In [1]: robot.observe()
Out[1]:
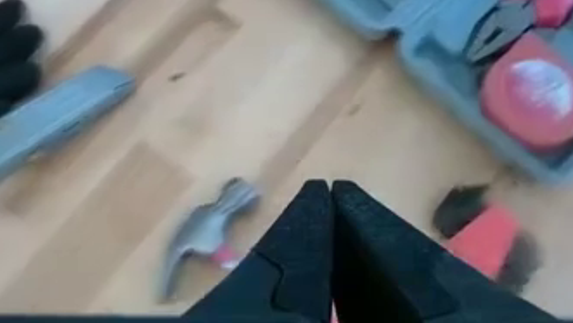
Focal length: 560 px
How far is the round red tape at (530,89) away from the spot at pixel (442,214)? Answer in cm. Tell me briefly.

Estimated: 8.6 centimeters.

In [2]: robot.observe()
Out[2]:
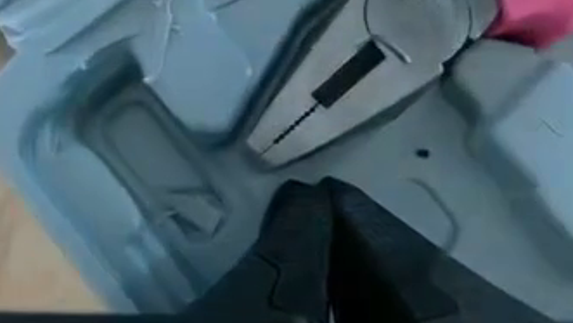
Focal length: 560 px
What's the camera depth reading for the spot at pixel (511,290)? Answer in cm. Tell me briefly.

Close to 10.7 centimeters.

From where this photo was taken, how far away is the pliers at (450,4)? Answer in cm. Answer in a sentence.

It's 9.8 centimeters away.

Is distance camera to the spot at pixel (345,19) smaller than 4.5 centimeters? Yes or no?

No

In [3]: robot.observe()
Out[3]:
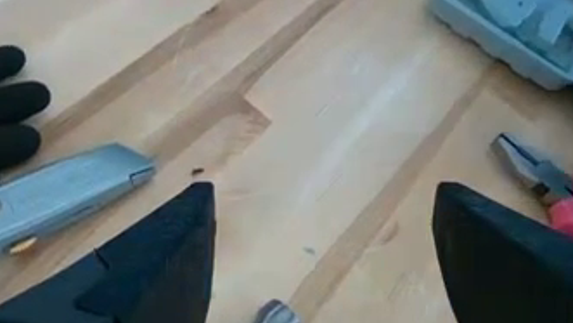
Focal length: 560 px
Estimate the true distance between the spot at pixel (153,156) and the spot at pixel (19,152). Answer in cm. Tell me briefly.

Approximately 6.8 centimeters.

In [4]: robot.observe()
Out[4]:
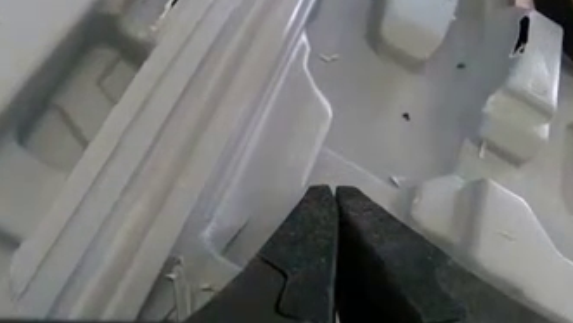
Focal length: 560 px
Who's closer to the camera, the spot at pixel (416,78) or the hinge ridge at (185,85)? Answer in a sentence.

The hinge ridge at (185,85) is the nearer one.

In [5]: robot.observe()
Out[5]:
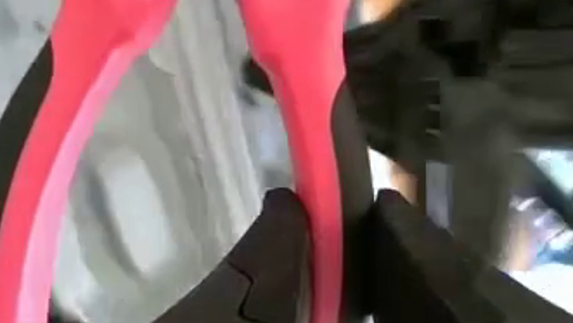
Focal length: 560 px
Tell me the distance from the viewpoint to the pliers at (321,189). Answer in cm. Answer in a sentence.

Its depth is about 8.9 centimeters.

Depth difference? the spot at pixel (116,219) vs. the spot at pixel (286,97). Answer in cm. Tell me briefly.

By about 10.1 centimeters.

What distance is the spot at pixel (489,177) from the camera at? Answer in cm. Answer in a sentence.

The spot at pixel (489,177) sits about 15.3 centimeters away.

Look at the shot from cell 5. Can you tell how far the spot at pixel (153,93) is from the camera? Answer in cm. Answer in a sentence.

The depth is 19.9 centimeters.

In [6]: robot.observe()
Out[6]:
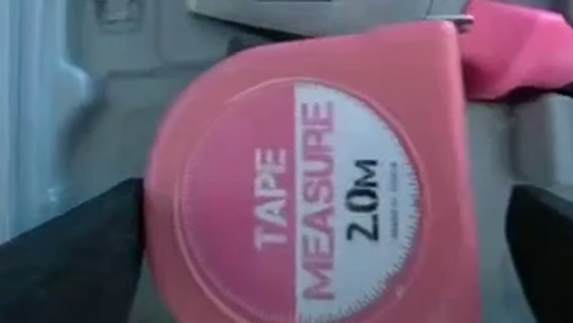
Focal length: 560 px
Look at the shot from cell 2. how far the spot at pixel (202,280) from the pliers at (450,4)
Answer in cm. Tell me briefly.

Just about 6.5 centimeters.

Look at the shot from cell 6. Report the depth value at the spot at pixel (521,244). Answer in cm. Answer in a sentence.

The depth is 10.4 centimeters.

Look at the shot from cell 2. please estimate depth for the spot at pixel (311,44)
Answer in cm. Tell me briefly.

Estimated at 9.6 centimeters.

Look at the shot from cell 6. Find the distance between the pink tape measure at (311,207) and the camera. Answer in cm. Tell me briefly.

Depth: 9.5 centimeters.

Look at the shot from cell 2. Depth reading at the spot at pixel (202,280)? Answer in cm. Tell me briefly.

Roughly 9.8 centimeters from the viewpoint.

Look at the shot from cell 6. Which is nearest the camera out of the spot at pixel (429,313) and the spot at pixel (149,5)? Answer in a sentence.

That's the spot at pixel (429,313).

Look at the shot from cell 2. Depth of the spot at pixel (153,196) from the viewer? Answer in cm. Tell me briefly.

9.9 centimeters.

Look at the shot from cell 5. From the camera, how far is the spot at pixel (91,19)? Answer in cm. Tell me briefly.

Somewhere near 8.6 centimeters.

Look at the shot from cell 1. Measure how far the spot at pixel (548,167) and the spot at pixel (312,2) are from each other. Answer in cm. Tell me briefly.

About 17.7 centimeters.

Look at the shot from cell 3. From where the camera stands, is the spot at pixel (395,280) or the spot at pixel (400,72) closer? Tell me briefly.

The spot at pixel (395,280), it seems.

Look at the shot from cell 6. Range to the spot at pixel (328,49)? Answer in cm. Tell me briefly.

Approximately 9.7 centimeters.

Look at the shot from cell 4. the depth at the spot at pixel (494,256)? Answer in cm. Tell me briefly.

Looks like 13.3 centimeters.

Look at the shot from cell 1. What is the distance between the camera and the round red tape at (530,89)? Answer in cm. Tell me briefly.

Close to 31.7 centimeters.

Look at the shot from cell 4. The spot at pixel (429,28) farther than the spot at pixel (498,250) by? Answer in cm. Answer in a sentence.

The gap is 3.0 centimeters.

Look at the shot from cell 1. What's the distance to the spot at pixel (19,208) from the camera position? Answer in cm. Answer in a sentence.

Its depth is about 32.2 centimeters.

